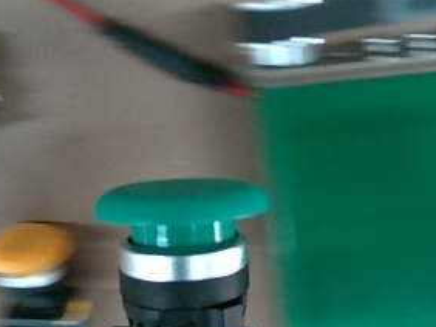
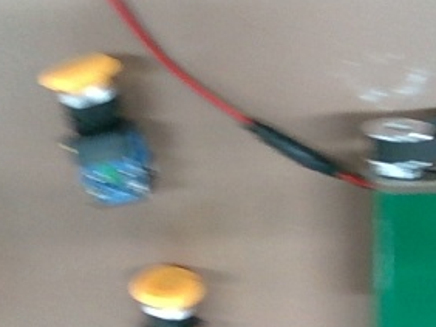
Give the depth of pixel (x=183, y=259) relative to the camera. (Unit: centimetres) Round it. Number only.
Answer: 38
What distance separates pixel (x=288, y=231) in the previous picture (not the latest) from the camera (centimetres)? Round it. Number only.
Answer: 22
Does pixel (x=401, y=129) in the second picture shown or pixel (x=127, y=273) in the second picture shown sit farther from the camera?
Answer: pixel (x=127, y=273) in the second picture shown
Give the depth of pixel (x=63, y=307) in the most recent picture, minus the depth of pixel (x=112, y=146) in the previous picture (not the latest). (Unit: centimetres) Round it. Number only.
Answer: 12
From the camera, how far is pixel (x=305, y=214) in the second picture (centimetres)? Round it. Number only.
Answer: 36
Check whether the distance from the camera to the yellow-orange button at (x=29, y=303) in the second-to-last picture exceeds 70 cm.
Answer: no
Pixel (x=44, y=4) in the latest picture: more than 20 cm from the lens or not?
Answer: yes
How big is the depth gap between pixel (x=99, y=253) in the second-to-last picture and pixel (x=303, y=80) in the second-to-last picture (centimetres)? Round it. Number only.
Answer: 11
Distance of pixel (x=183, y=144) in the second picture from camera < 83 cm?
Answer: yes
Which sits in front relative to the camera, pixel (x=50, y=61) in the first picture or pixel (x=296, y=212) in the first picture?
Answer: pixel (x=296, y=212) in the first picture
